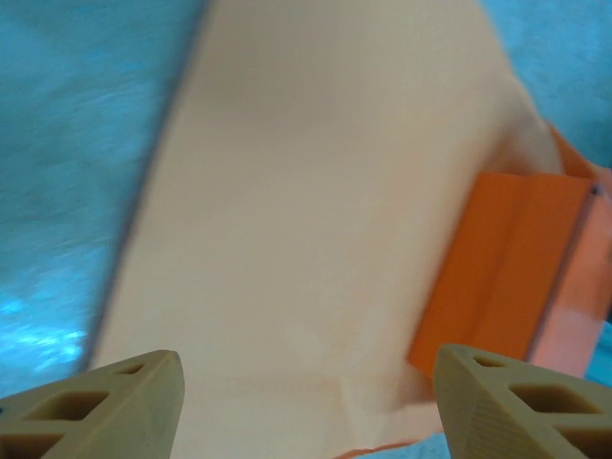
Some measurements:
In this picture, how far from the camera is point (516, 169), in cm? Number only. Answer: 29.2
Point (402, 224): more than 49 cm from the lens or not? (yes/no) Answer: no
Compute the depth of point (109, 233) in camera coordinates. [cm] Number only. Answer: 12.7
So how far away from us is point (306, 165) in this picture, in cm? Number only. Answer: 16.9
